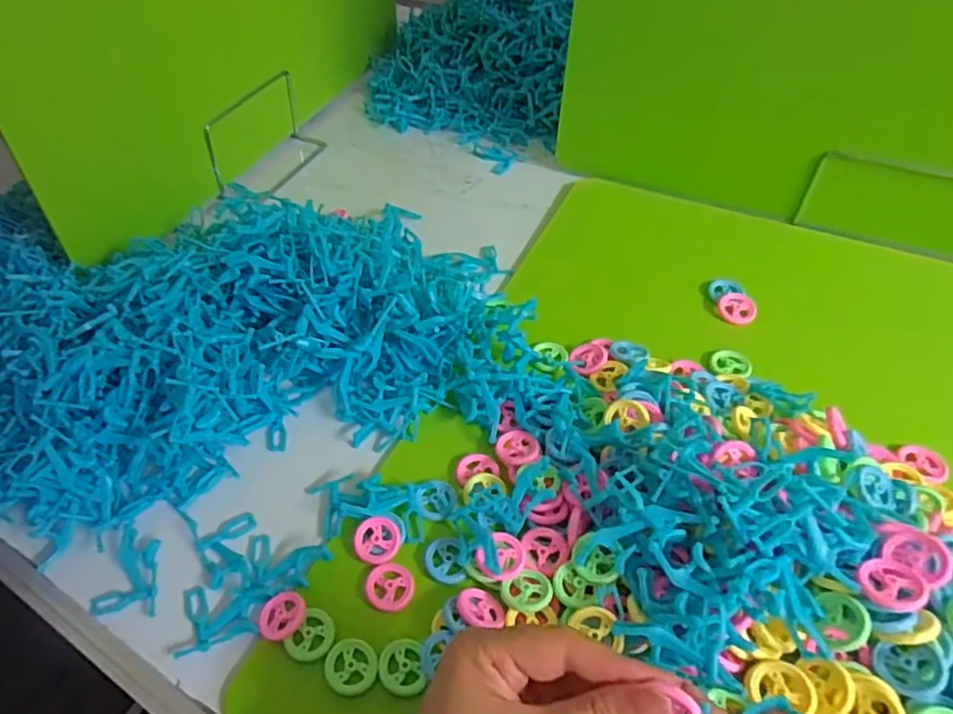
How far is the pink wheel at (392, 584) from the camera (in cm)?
39.3
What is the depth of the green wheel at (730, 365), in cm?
50.0
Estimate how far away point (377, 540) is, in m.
0.408
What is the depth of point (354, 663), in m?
0.362
